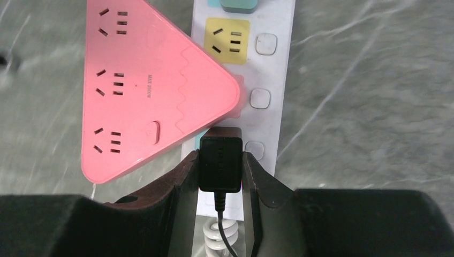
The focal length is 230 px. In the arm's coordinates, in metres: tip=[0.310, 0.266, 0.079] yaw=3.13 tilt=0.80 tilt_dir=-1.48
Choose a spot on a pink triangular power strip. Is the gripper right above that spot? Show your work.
Pink triangular power strip: pixel (161, 92)
Spot straight below the gripper: (222, 156)
Offset right in the image ≈ -0.042 m
Offset up in the image ≈ 0.042 m
Image right, in the arm's axes = (cos(yaw), sin(yaw)) = (cos(3.13), sin(3.13)) = (-1.000, 0.012)
Image up, in the arm's axes = (-sin(yaw), cos(yaw)) = (-0.012, -1.000)
Move = offset right × image right + offset up × image up = -0.042 × (-1.000, 0.012) + 0.042 × (-0.012, -1.000) = (0.041, -0.043) m
Target = tip + move = (0.310, 0.266) + (0.041, -0.043) = (0.351, 0.223) m
Distance to move = √(0.041² + (-0.043)²) = 0.059 m
Lined up (within 0.02 m)? 0.059 ≥ 0.02, so no
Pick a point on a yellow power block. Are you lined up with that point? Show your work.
Yellow power block: pixel (227, 31)
Spot straight below the gripper: (222, 156)
Offset right in the image ≈ 0.000 m
Offset up in the image ≈ 0.090 m
Image right, in the arm's axes = (cos(yaw), sin(yaw)) = (cos(3.13), sin(3.13)) = (-1.000, 0.012)
Image up, in the arm's axes = (-sin(yaw), cos(yaw)) = (-0.012, -1.000)
Move = offset right × image right + offset up × image up = 0.000 × (-1.000, 0.012) + 0.090 × (-0.012, -1.000) = (-0.001, -0.090) m
Target = tip + move = (0.310, 0.266) + (-0.001, -0.090) = (0.309, 0.176) m
Distance to move = √((-0.001)² + (-0.090)²) = 0.090 m
Lined up (within 0.02 m)? 0.090 ≥ 0.02, so no
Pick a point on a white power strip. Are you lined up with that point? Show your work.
White power strip: pixel (262, 70)
Spot straight below the gripper: (222, 156)
Offset right in the image ≈ 0.026 m
Offset up in the image ≈ 0.059 m
Image right, in the arm's axes = (cos(yaw), sin(yaw)) = (cos(3.13), sin(3.13)) = (-1.000, 0.012)
Image up, in the arm's axes = (-sin(yaw), cos(yaw)) = (-0.012, -1.000)
Move = offset right × image right + offset up × image up = 0.026 × (-1.000, 0.012) + 0.059 × (-0.012, -1.000) = (-0.027, -0.059) m
Target = tip + move = (0.310, 0.266) + (-0.027, -0.059) = (0.283, 0.207) m
Distance to move = √((-0.027)² + (-0.059)²) = 0.065 m
Lined up (within 0.02 m)? 0.065 ≥ 0.02, so no
